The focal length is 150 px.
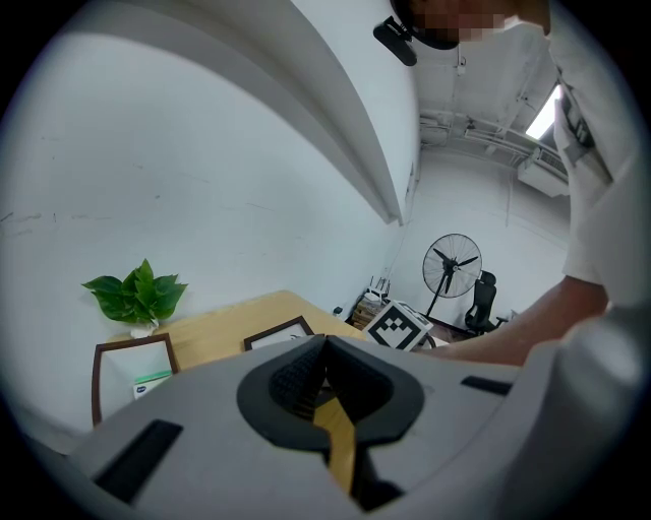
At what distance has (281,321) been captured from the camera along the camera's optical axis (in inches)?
17.20

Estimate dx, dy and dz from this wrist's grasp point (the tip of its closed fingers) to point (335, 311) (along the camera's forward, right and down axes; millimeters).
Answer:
(1178, 71, 391)

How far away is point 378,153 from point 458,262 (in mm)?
1708

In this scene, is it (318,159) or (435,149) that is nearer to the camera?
(318,159)

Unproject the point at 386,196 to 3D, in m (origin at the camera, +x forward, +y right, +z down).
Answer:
(1.349, 0.573, -0.610)

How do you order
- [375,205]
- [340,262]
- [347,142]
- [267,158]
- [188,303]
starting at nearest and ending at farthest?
[188,303] < [267,158] < [347,142] < [340,262] < [375,205]

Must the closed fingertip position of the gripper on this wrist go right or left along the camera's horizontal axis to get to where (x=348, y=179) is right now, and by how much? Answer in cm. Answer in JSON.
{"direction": "right", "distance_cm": 11.6}

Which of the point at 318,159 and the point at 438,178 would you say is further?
the point at 438,178

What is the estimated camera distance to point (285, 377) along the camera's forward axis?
6.6 centimetres

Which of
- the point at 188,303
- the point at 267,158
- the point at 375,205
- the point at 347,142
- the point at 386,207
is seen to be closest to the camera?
the point at 188,303

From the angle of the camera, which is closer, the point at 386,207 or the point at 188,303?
the point at 188,303

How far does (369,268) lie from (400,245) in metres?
1.079

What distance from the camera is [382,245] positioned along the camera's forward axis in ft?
7.113

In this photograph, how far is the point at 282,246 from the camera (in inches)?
21.88

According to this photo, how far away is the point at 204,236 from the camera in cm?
31.6

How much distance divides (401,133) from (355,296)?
1.651 m

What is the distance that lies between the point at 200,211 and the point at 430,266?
6.963 ft

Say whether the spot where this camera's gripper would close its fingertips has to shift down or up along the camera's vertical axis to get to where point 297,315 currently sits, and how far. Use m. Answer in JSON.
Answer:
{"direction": "down", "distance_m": 0.132}

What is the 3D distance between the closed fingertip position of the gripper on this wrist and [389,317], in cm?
11.8

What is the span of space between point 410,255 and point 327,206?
2306 millimetres

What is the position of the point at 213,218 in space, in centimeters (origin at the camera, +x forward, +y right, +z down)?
(32.1, -27.7, -10.2)

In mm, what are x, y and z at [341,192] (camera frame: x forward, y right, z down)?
(777, 81, -363)

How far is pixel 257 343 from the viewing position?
31.8 cm

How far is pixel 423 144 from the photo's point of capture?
226.4 centimetres

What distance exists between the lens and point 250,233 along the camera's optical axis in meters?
0.426

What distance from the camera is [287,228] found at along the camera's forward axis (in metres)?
0.548

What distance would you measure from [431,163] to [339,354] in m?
3.505
